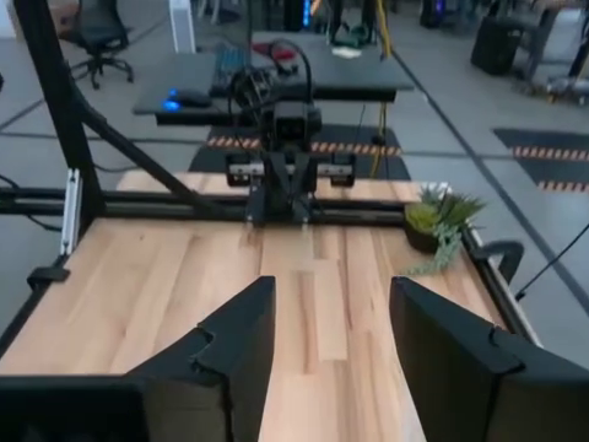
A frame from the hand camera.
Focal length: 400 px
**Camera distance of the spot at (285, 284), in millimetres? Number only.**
665

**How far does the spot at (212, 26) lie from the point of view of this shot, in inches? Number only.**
176

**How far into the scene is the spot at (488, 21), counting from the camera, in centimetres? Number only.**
461

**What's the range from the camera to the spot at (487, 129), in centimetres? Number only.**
346

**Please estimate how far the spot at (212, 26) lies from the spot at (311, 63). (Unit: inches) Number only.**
148

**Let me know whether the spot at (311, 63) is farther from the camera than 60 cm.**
yes

